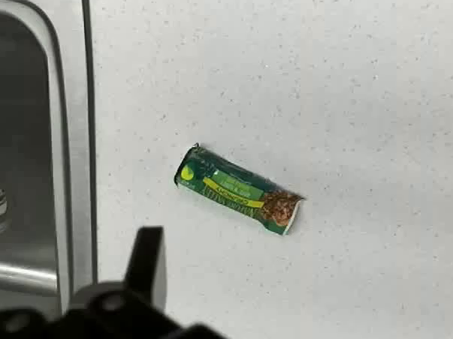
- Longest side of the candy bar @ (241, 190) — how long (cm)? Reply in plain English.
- Looks like 13.0 cm.
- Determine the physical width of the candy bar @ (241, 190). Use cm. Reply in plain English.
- It measures about 4.3 cm.
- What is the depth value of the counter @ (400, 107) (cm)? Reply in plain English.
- Looks like 51.7 cm.
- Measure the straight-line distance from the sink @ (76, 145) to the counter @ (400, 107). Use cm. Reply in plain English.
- About 32.9 cm.
